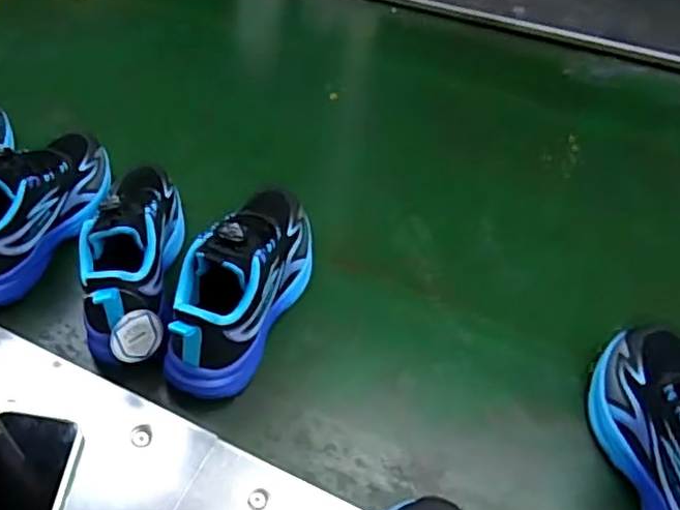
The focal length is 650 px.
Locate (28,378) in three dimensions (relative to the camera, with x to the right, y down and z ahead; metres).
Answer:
(-0.275, 0.108, 0.534)

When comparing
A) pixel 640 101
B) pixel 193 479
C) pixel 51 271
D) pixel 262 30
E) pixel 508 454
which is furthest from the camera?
pixel 262 30

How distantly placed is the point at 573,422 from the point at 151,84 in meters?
0.66

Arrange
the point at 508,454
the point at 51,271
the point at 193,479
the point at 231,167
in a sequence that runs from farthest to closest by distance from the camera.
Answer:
the point at 231,167, the point at 51,271, the point at 508,454, the point at 193,479

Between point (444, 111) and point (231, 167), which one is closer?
point (231, 167)

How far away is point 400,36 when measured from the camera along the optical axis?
1.10 m

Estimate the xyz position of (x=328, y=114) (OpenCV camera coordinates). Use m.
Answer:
(-0.029, -0.261, 1.268)

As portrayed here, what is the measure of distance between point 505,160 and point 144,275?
0.48 meters

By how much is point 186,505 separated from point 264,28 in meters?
0.97

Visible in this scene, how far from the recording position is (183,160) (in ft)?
2.59

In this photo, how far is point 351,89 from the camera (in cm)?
121.9

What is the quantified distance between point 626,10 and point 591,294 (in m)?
0.50

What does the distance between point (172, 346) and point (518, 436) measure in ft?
1.01

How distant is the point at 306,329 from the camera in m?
0.62

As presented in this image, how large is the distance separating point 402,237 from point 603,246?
0.732 feet

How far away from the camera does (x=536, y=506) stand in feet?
1.80

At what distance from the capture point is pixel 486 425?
1.943ft

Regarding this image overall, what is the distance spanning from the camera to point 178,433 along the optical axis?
0.52 metres

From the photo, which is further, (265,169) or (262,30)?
(262,30)

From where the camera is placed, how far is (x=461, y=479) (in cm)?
55.3

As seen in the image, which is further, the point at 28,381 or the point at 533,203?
the point at 533,203

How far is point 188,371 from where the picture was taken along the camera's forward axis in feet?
1.76

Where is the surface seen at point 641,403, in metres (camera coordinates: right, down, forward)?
(0.235, 0.121, 0.567)
